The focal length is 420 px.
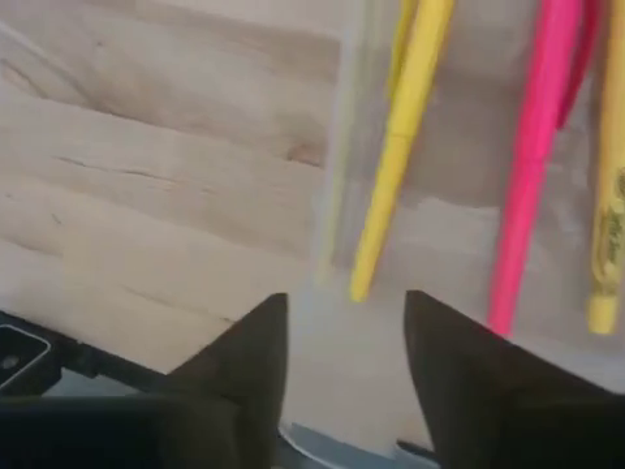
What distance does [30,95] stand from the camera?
0.697ft

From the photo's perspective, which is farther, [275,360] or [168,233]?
[168,233]

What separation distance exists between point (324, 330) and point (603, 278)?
0.12m

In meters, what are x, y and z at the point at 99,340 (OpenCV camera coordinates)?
(-0.135, 0.067, 0.264)

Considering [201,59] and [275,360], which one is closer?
[275,360]

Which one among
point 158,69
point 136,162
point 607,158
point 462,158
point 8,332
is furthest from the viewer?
point 8,332

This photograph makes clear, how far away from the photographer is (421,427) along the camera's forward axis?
0.720 feet

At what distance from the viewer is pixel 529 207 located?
5.94 inches

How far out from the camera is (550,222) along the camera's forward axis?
6.42 inches

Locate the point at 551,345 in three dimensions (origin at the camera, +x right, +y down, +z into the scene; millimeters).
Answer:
(103, 48, 181)

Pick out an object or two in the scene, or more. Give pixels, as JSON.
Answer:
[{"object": "clear tray", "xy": [468, 196]}]

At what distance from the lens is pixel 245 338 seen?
0.249ft

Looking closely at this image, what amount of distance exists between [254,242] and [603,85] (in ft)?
0.49

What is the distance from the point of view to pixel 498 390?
0.212 feet

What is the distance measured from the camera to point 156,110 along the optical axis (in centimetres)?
19.6

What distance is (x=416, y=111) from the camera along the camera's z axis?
0.497ft

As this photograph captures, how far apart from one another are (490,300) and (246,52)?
146 mm

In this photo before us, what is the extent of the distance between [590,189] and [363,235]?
0.280 ft
